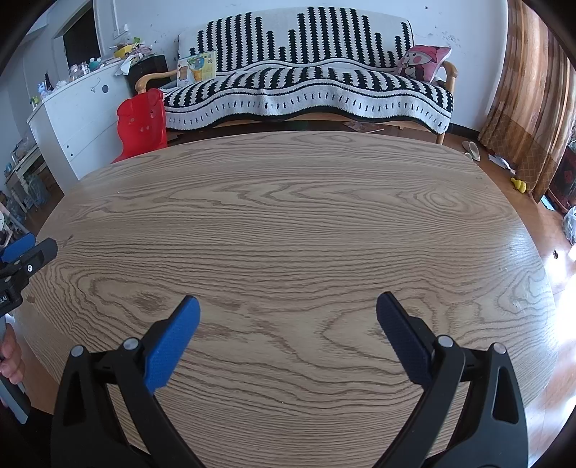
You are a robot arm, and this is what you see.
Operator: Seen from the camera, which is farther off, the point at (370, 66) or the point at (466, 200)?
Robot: point at (370, 66)
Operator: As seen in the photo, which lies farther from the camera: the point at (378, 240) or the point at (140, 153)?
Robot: point at (140, 153)
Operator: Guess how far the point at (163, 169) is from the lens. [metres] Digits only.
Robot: 0.385
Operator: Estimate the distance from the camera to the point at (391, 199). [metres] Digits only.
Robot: 0.278
